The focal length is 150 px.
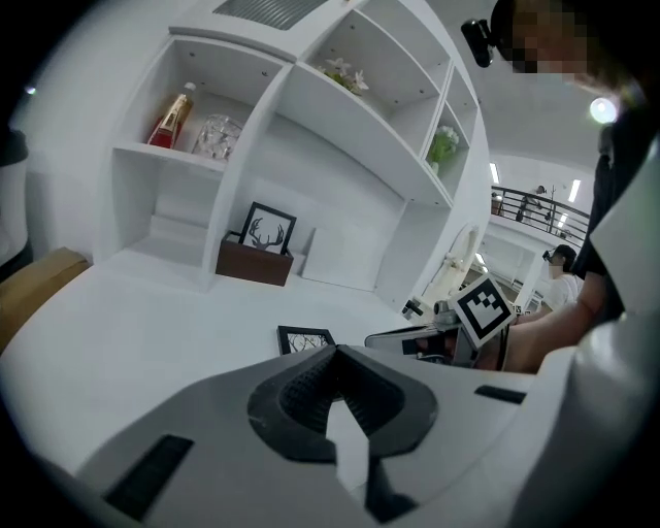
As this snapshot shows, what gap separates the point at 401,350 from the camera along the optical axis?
0.576 feet

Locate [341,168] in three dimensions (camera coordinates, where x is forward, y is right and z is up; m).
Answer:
(0.531, 0.040, 0.371)

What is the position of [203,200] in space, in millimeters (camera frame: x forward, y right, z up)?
(385, -398, 207)

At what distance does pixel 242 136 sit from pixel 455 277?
150.7 centimetres

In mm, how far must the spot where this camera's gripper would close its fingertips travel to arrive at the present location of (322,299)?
391

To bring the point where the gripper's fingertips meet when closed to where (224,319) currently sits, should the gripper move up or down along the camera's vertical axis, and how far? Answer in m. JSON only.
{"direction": "down", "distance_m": 0.044}

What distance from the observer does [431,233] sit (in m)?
0.59

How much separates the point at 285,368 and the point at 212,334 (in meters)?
0.22

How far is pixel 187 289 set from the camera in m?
0.26

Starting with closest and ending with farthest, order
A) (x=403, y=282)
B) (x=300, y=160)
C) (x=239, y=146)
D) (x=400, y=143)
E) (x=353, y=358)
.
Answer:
(x=353, y=358) → (x=239, y=146) → (x=400, y=143) → (x=300, y=160) → (x=403, y=282)

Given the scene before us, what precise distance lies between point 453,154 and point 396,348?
2.688ft

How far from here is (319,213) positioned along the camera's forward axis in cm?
56.7

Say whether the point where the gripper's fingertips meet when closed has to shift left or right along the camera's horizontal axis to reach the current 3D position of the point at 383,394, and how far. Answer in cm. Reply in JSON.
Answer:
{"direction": "right", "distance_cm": 1.7}

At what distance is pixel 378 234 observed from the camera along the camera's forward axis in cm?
72.1

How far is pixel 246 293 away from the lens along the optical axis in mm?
351

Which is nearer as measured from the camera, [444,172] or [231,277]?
[231,277]

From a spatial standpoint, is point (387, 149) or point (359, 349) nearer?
point (359, 349)

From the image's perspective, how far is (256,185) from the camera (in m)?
0.44

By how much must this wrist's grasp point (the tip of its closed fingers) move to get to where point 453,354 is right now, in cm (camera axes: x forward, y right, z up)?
(3.6, 14.1, -5.4)

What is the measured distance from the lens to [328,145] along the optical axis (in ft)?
1.56

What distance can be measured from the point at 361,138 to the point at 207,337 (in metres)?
0.60

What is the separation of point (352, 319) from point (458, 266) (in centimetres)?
111.2

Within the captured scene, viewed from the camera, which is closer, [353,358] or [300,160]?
[353,358]

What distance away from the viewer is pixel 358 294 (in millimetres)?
675

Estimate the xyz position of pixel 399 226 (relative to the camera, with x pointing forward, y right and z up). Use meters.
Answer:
(0.735, 0.345, 0.203)

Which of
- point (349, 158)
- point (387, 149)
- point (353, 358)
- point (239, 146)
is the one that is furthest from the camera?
point (349, 158)

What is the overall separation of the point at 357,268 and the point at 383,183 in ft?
1.34
